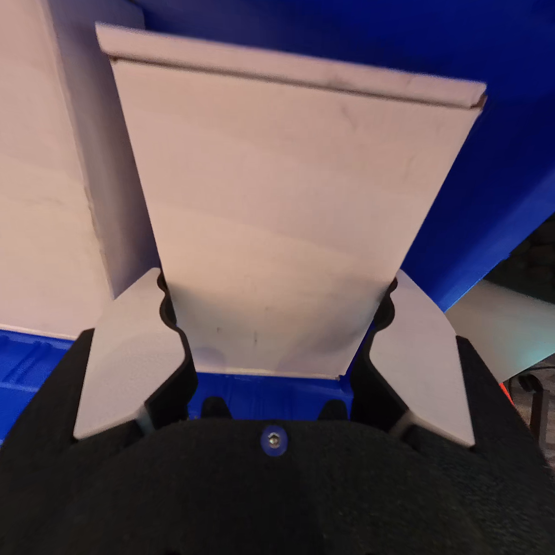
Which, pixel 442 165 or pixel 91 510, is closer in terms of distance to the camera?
pixel 91 510

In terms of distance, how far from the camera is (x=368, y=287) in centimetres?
10.8

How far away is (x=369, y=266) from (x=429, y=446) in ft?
0.213

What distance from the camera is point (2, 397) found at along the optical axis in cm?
12.2

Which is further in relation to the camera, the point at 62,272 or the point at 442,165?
the point at 62,272

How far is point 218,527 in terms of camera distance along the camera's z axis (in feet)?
0.126

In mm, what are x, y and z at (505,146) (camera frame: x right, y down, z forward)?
(98, -56, 100)

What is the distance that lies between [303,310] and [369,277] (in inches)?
1.40

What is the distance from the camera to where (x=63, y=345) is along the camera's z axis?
0.147 m

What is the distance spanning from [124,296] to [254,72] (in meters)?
0.091

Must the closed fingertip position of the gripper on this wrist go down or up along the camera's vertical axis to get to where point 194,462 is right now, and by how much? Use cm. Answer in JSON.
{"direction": "down", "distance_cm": 4.5}

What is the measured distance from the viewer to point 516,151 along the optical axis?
95 millimetres

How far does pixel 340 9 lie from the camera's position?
0.277 ft

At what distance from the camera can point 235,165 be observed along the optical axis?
0.249 feet

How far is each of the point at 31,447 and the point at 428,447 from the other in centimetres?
8.8

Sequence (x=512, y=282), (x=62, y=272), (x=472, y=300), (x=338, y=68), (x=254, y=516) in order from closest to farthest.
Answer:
1. (x=254, y=516)
2. (x=338, y=68)
3. (x=62, y=272)
4. (x=512, y=282)
5. (x=472, y=300)

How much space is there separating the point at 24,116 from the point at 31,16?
0.025m

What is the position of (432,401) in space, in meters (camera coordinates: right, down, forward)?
(0.041, 0.032, 0.061)

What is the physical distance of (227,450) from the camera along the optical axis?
0.048 metres

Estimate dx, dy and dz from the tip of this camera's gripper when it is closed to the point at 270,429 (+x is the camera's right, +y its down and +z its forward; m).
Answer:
(0.000, 0.042, -0.093)

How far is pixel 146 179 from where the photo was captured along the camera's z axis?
0.259 feet

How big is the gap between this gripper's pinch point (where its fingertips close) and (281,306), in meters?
0.036

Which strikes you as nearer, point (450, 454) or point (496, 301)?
point (450, 454)

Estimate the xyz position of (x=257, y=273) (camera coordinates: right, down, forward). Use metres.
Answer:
(-0.009, -0.002, 0.104)

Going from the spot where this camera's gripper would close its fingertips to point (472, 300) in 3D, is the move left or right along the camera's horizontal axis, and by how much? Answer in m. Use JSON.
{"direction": "right", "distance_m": 0.159}

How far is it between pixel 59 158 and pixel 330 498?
0.119 m

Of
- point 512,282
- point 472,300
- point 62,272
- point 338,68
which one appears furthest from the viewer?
point 472,300
